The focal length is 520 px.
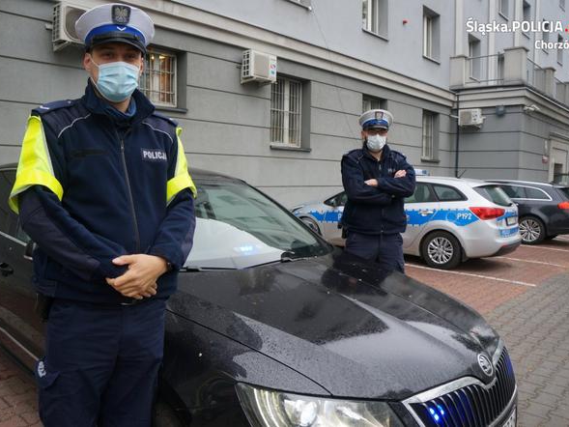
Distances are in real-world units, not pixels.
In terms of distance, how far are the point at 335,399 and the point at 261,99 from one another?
9.12 metres

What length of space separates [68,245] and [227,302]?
2.60 ft

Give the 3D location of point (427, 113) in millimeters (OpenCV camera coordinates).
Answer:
(4647, -3252, 17002)

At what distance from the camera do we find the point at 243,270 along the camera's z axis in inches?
108

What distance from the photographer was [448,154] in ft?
59.0

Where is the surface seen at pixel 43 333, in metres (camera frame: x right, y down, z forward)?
(-1.24, 0.62, 2.66)

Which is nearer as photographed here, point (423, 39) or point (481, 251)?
point (481, 251)

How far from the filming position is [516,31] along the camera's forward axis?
851 inches

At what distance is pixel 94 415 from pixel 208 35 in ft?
27.8

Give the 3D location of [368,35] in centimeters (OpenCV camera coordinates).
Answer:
(216, -459, 1344)

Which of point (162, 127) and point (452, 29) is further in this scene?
point (452, 29)

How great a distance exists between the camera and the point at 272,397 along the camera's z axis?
1784 mm

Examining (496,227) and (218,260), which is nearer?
(218,260)

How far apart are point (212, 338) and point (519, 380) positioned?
2.98 metres

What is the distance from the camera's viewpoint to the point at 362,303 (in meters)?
2.49

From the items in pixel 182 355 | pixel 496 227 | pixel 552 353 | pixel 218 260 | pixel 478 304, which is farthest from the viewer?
pixel 496 227

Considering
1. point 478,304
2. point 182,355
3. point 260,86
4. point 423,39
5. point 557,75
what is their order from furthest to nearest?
point 557,75 > point 423,39 > point 260,86 > point 478,304 > point 182,355

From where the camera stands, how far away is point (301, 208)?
976 centimetres

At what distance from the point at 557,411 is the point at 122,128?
336 cm

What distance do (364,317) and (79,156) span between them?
53.7 inches

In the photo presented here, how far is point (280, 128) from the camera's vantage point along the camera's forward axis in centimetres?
1134

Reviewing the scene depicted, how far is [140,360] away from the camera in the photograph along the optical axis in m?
1.82

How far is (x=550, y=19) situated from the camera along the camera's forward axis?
2593 centimetres
